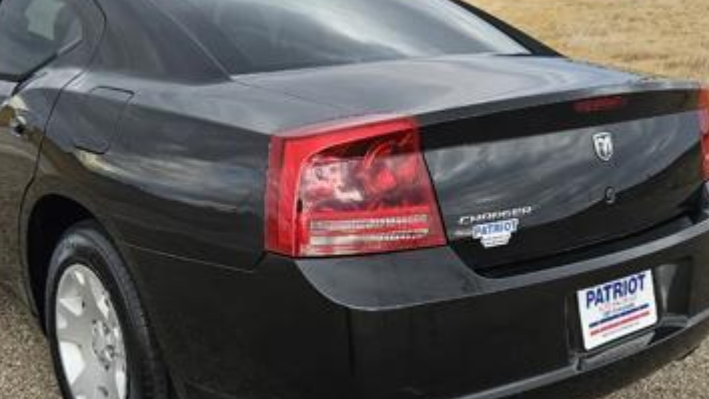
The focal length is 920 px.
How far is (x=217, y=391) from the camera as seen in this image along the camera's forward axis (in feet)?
7.31

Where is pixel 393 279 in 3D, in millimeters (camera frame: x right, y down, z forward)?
(83, 173, 1986)

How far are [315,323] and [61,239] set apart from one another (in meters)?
1.13

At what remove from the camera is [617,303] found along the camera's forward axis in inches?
93.3

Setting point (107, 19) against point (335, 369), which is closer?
point (335, 369)

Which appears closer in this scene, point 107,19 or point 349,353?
point 349,353

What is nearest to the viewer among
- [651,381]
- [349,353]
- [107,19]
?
[349,353]

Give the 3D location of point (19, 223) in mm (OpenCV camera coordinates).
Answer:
(-1099, 79, 2949)

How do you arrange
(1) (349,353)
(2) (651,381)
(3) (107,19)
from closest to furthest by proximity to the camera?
(1) (349,353) → (3) (107,19) → (2) (651,381)

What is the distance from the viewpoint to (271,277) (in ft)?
6.61

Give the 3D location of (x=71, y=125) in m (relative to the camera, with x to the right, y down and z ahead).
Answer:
(-0.82, -0.21, 2.62)

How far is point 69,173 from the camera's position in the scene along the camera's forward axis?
8.51 ft

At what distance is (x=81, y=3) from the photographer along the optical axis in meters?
2.94

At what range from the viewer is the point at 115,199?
2.40 metres

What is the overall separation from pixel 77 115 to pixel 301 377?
3.61ft

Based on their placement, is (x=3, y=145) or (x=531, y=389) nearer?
(x=531, y=389)

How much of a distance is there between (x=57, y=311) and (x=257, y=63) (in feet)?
3.34

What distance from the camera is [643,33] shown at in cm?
2220

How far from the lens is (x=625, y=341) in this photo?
242 cm

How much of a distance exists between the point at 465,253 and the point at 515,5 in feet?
112

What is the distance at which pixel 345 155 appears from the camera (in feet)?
6.59

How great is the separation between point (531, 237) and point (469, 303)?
0.86 feet

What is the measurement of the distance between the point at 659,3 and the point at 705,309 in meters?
31.3
